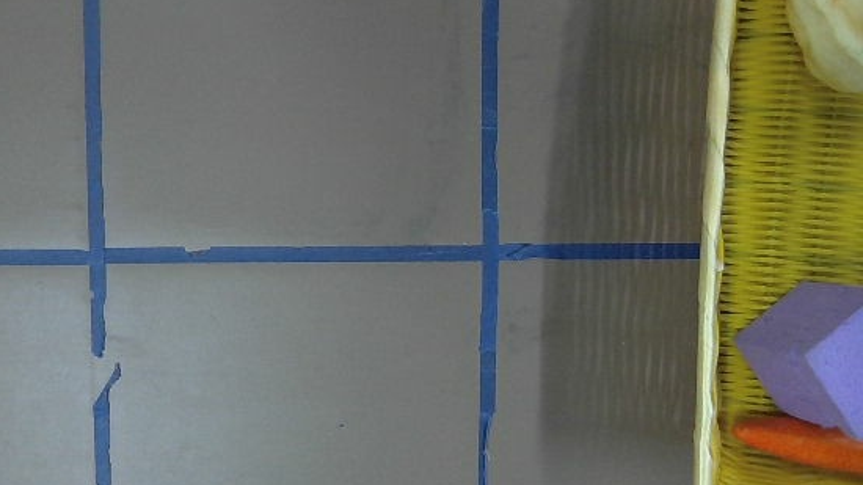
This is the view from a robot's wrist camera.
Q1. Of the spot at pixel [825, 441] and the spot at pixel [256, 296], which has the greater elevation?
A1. The spot at pixel [825, 441] is higher.

